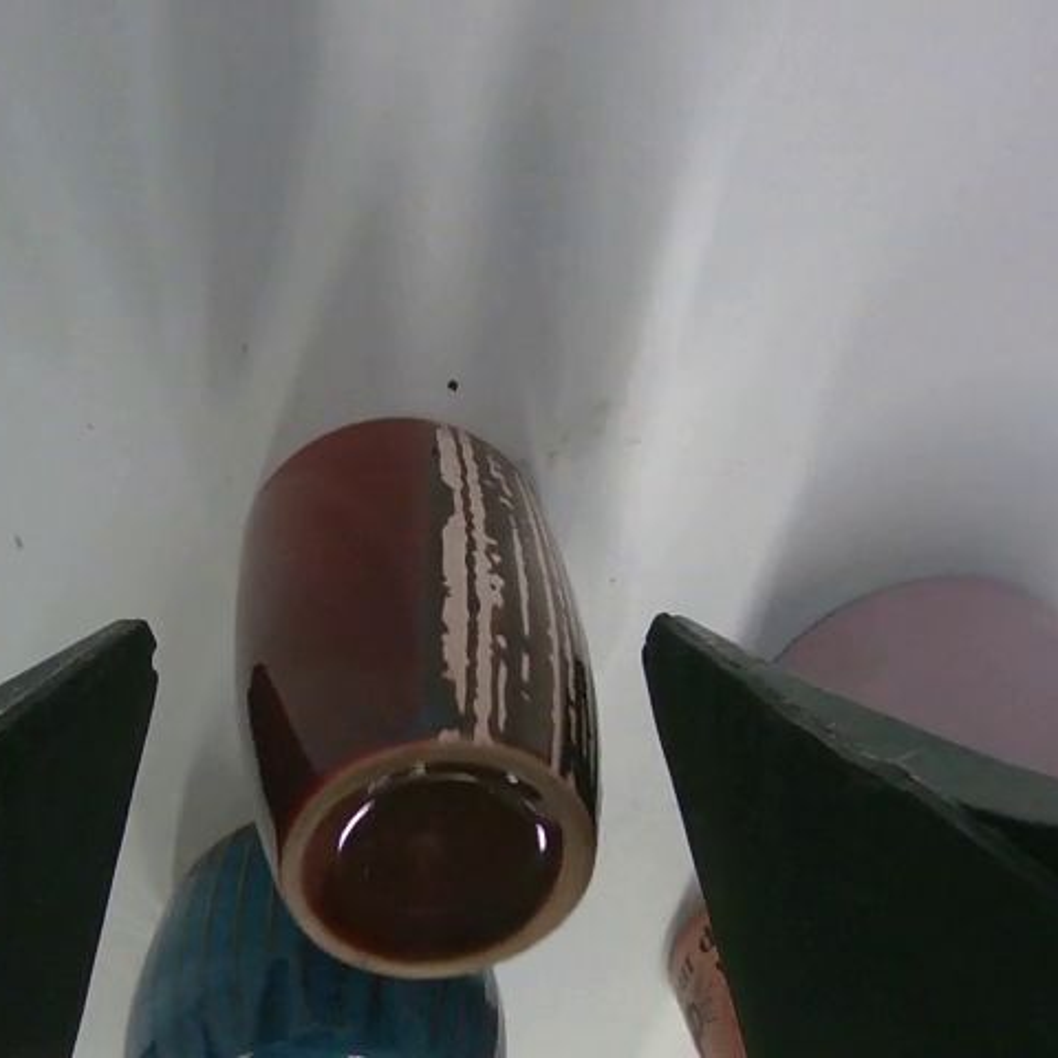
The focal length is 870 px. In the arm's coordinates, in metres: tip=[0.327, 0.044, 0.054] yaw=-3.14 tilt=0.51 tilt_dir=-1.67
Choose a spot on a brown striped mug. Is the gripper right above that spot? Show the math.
Brown striped mug: pixel (417, 693)
Spot straight below the gripper: (397, 631)
Gap right in the image ≈ 0.001 m
Gap up in the image ≈ 0.012 m (as if seen from straight overhead; perspective puts the point's pixel below the landing spot)
Image right, in the arm's axes = (cos(yaw), sin(yaw)) = (cos(-3.14), sin(-3.14)) = (-1.000, -0.002)
Image up, in the arm's axes = (-sin(yaw), cos(yaw)) = (0.002, -1.000)
Move = gap right × image right + gap up × image up = 0.001 × (-1.000, -0.002) + 0.012 × (0.002, -1.000) = (-0.001, -0.012) m
Target = tip + move = (0.327, 0.044) + (-0.001, -0.012) = (0.326, 0.032) m
Length of the move = √((-0.001)² + (-0.012)²) = 0.012 m
Lined up (within 0.02 m)? 0.012 < 0.02, so yes
